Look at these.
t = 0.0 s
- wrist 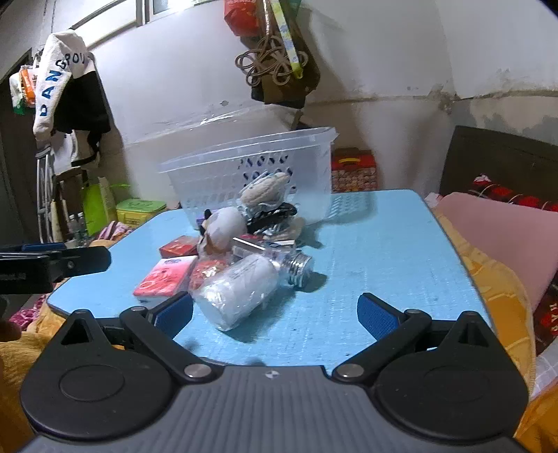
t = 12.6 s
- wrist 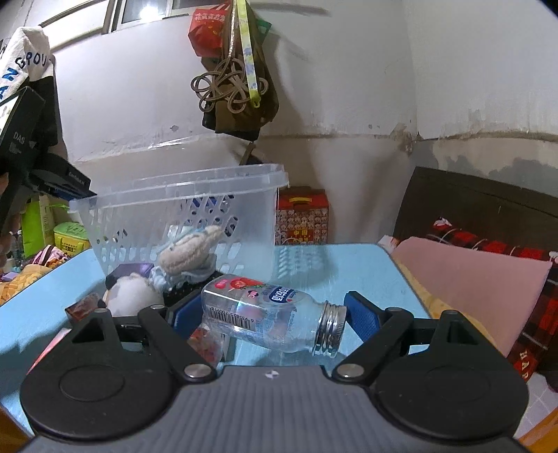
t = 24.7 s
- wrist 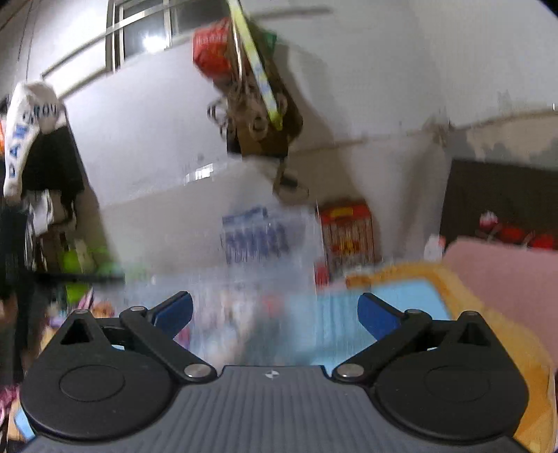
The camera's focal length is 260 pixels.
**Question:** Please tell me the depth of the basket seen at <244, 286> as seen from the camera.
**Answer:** Roughly 21.7 centimeters.

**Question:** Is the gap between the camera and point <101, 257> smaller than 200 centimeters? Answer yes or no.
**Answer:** Yes

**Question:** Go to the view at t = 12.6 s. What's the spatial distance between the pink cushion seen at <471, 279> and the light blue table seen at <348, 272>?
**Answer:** About 50.2 centimeters apart.

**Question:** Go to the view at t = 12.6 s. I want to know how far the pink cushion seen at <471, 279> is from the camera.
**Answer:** Depth: 55.2 centimeters.

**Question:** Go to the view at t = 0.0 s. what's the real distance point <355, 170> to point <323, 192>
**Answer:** Just about 87.3 centimeters.

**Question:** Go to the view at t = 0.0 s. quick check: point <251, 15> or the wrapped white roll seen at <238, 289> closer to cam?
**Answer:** The wrapped white roll seen at <238, 289> sits closer.

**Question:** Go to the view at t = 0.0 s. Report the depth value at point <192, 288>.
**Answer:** 23.9 centimeters, roughly.

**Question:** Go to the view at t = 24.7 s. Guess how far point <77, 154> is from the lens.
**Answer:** It's roughly 105.2 centimeters from the lens.

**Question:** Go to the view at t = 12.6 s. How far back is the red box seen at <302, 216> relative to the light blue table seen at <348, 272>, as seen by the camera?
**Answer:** The gap is 83.1 centimeters.

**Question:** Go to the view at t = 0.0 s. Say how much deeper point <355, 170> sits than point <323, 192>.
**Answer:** Around 78.6 centimeters, I think.

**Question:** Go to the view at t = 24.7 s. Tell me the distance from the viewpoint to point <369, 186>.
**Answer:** It's about 108.0 centimeters away.

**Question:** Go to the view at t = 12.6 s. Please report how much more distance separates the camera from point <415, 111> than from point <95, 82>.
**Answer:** 22.3 centimeters.

